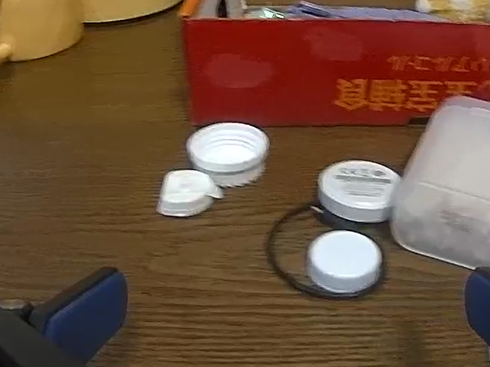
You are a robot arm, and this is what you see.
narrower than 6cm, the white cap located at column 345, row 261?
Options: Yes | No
Yes
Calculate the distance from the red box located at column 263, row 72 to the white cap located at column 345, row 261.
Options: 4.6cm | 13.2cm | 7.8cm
13.2cm
